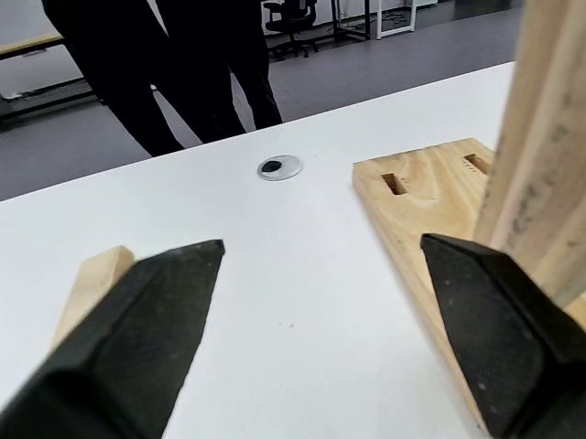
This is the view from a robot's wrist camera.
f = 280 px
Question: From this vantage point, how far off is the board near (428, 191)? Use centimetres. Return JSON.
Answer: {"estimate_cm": 25.7}

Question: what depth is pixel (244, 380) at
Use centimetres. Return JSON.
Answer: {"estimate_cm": 17.9}

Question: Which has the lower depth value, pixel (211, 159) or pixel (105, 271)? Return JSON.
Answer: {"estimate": "pixel (105, 271)"}

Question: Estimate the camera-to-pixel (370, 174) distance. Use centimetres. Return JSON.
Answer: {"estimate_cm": 28.6}

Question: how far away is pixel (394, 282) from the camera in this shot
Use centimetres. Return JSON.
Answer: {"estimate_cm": 22.0}

